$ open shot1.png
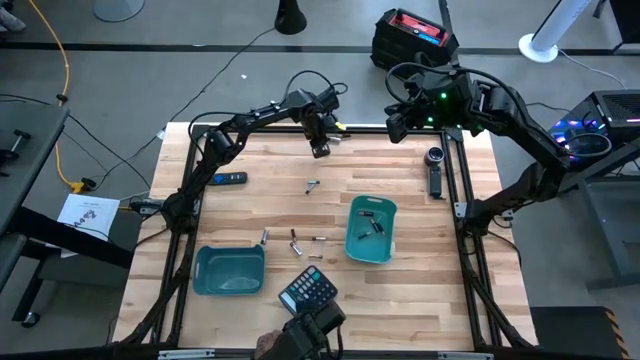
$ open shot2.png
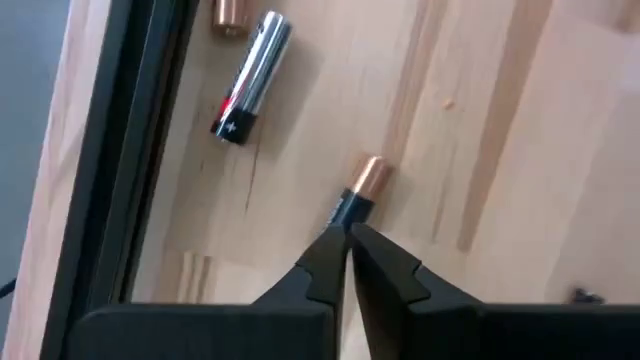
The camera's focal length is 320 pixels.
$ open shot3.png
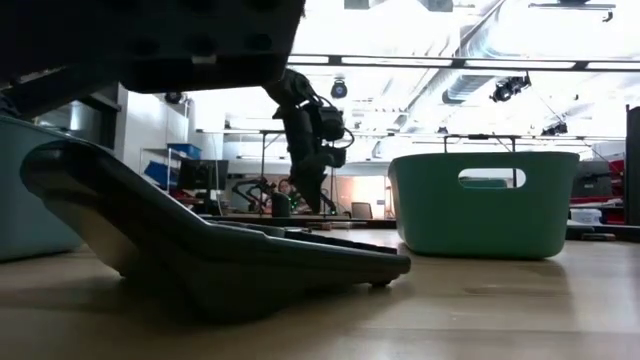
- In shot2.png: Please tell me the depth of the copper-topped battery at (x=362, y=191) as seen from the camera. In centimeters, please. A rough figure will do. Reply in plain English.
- I'd say 13 cm.
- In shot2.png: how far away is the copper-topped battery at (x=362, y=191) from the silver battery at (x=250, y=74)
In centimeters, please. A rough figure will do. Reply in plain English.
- About 6 cm.
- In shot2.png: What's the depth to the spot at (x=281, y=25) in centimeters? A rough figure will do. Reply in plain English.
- Maybe 12 cm.
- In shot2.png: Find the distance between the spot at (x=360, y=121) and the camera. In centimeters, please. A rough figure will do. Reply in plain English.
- Looks like 13 cm.
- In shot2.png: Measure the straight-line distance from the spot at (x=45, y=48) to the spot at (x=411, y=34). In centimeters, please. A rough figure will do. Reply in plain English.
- About 14 cm.
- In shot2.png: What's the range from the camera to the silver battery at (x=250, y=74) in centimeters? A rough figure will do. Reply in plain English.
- 11 cm or so.
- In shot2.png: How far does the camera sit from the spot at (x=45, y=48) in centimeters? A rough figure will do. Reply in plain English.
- The depth is 11 cm.
